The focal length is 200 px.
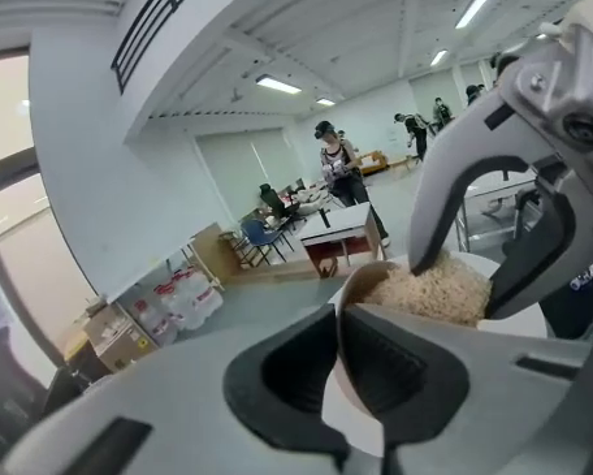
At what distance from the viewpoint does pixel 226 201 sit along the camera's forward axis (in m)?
3.71

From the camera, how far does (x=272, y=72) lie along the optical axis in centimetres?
258.1

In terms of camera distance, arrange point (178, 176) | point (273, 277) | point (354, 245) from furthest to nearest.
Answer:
point (178, 176) > point (273, 277) > point (354, 245)

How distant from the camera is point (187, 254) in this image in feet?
8.72

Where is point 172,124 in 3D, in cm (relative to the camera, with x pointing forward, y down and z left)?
(276.2, -176.8, 214.3)

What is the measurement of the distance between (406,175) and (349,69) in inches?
115.53

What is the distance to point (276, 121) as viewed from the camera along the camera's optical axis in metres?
5.38

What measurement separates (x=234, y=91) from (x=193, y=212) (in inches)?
75.45

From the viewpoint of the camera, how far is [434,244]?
95mm

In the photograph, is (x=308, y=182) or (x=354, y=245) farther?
(x=308, y=182)

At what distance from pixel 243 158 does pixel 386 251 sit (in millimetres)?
3717

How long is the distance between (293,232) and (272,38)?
11.140 feet

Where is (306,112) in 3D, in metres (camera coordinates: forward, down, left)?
(5.248, -3.779, -0.173)

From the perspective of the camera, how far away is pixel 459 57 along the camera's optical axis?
2.88m

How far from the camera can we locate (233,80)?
7.990 feet

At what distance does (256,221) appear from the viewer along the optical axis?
134.60 inches

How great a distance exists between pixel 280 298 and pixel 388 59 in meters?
5.13

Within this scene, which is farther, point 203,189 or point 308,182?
point 308,182

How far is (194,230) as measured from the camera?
299.0cm

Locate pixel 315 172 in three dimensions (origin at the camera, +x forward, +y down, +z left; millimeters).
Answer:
(5858, -2025, -549)

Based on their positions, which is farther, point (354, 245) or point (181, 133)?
point (181, 133)

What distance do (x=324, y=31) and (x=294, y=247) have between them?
11.074 feet

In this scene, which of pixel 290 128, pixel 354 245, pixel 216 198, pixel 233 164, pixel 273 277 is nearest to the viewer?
pixel 354 245
